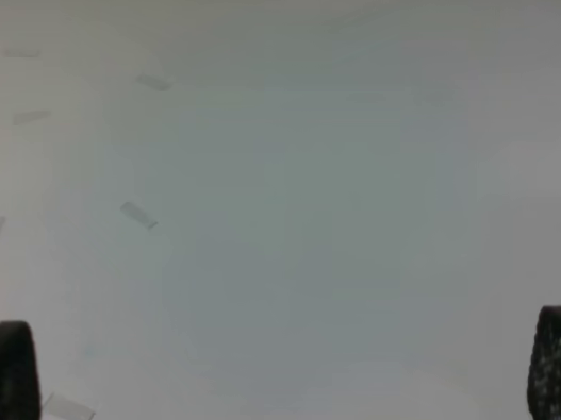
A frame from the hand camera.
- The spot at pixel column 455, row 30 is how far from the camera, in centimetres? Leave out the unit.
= 60.8
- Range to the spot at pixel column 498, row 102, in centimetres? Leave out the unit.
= 54.8
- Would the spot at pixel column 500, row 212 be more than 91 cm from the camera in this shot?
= Nope
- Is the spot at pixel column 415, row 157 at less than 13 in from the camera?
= Nope
